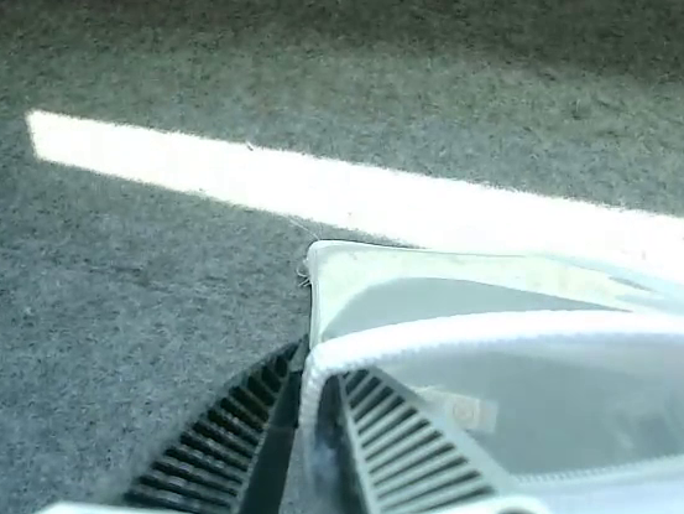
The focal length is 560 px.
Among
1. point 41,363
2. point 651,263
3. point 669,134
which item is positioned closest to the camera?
point 41,363

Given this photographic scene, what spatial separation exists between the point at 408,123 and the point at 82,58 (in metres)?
0.215

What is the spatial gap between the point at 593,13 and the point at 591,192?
0.144 metres

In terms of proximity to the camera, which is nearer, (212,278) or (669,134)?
(212,278)

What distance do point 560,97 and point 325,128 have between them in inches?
5.92

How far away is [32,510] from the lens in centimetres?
25.4

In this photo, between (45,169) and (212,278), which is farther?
(45,169)

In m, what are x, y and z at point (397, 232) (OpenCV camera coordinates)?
(0.032, -0.014, 0.319)

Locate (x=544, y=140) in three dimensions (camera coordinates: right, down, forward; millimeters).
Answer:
(123, -71, 347)

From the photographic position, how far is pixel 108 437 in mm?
268

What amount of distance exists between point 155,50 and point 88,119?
0.065 metres

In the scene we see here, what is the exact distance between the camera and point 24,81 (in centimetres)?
35.5

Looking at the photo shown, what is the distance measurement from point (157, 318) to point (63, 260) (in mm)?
65

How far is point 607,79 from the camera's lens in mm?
367

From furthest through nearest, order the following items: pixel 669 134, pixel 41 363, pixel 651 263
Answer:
pixel 669 134
pixel 651 263
pixel 41 363

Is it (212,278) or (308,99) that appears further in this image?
(308,99)

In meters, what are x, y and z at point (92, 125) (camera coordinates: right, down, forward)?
(-0.153, -0.080, 0.342)

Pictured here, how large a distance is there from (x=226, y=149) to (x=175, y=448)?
0.867 feet

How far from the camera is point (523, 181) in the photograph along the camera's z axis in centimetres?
33.4

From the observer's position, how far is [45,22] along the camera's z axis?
375mm

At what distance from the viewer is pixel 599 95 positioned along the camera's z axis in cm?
36.2

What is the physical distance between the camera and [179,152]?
0.335m

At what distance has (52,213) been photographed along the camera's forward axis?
317 millimetres
